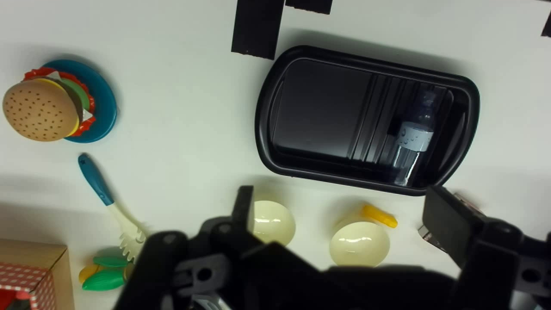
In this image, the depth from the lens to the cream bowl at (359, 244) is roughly 0.434 metres.
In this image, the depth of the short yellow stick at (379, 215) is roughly 0.433 metres.
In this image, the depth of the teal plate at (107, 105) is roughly 0.365 metres.
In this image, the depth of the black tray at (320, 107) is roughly 0.372 metres.
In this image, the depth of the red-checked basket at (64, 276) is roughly 0.457 metres.
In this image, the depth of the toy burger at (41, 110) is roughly 0.314 metres.
